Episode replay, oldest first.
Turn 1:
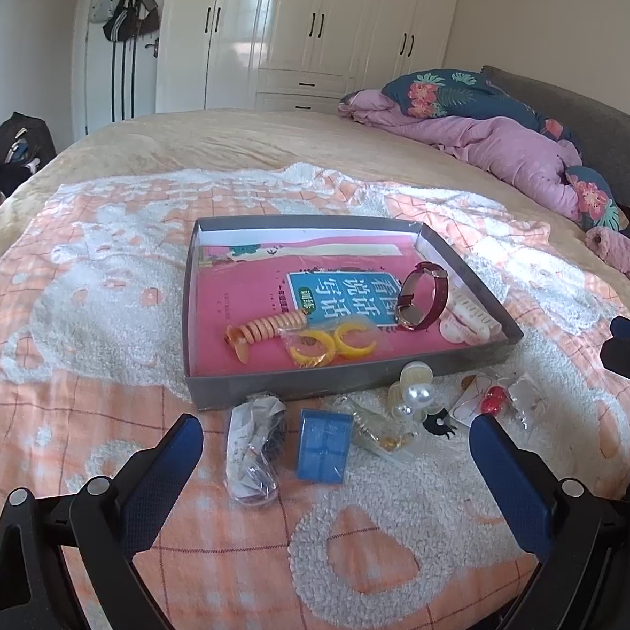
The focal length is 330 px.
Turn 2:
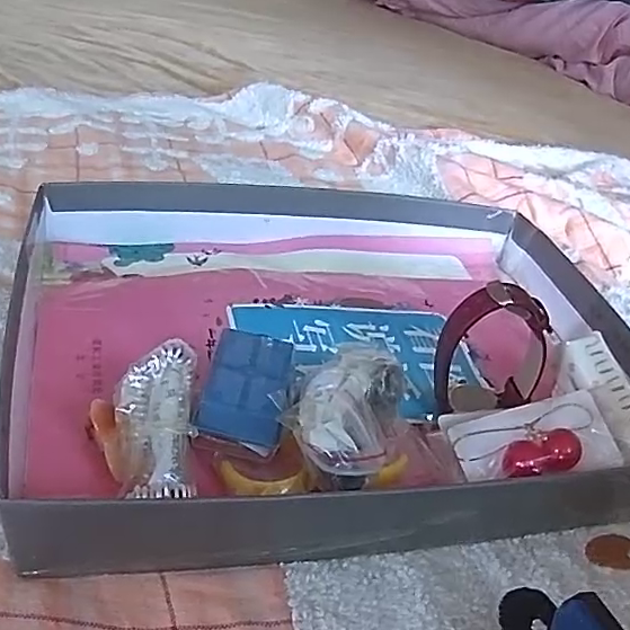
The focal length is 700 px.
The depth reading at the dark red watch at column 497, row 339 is thirty-seven centimetres.
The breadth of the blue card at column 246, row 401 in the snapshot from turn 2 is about three centimetres.
